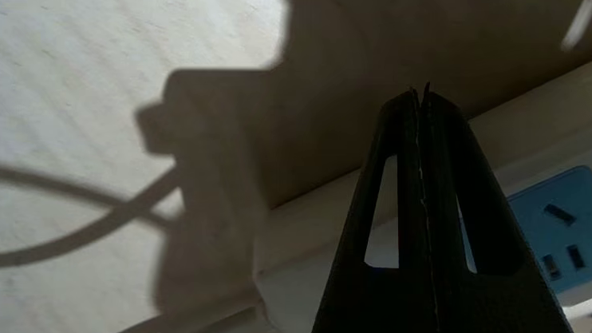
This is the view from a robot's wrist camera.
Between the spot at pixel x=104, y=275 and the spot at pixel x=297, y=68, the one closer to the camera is the spot at pixel x=297, y=68.
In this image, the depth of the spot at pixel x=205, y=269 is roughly 18 centimeters.
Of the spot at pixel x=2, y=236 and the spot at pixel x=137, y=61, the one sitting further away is the spot at pixel x=2, y=236.
